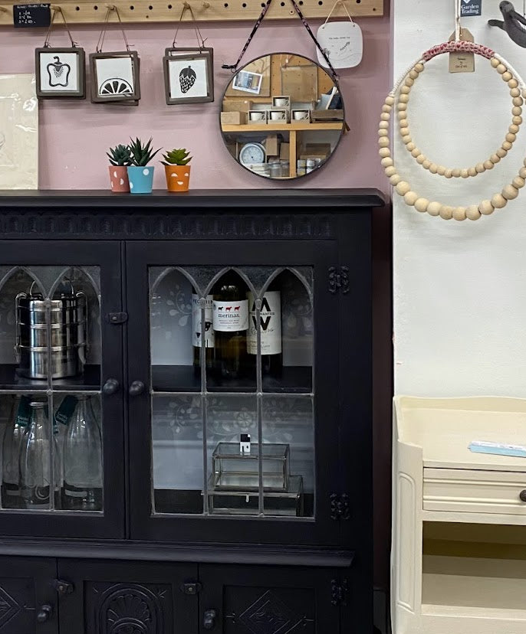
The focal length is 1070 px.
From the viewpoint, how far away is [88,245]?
2.49 m

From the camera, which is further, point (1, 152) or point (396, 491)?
point (1, 152)

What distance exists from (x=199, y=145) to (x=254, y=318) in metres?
0.60

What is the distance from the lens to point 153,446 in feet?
8.33

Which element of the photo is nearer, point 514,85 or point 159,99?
point 514,85

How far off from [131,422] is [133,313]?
258 millimetres

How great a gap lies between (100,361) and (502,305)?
94 centimetres

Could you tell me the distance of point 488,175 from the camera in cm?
231

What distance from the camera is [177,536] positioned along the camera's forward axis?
2526 mm

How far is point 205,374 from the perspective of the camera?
2517mm

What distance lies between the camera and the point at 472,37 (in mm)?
2283

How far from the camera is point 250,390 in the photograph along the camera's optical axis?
2.50 m

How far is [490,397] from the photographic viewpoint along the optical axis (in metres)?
2.31

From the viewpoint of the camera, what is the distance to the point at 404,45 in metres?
2.31

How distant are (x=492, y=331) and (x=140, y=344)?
80cm

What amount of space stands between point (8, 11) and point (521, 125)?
1.42 metres

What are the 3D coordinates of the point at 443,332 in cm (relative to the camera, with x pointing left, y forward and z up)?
(-40, 236, -3)

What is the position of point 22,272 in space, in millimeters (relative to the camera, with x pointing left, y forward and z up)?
(570, 2536, 104)

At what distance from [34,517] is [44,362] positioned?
380 millimetres

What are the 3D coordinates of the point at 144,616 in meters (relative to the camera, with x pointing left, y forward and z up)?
(0.29, 2.56, -0.73)

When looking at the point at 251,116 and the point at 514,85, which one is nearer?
the point at 514,85
